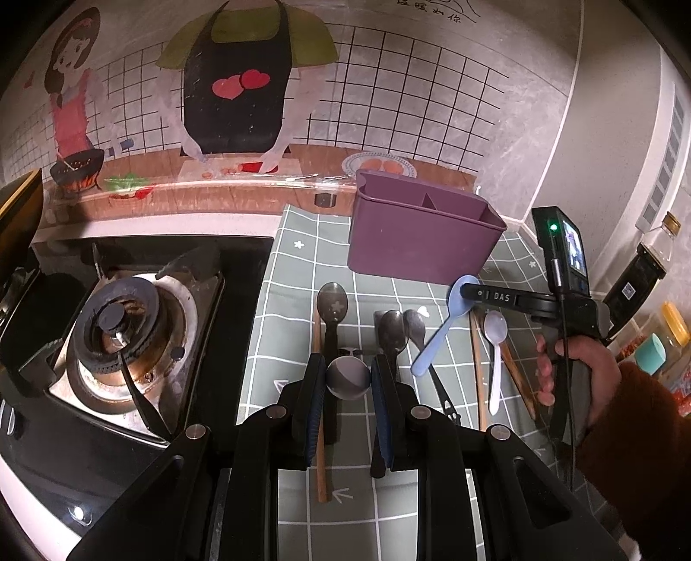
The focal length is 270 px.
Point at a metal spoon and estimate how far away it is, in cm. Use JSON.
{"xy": [348, 379], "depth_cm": 11.4}
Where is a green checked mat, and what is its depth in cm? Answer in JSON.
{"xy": [297, 268], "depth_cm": 31.6}
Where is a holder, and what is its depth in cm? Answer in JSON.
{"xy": [414, 242], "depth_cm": 29.3}
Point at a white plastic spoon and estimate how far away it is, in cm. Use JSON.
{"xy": [496, 339], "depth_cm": 27.4}
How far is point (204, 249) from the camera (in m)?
0.245
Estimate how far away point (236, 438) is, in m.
0.065
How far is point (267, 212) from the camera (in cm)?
40.2
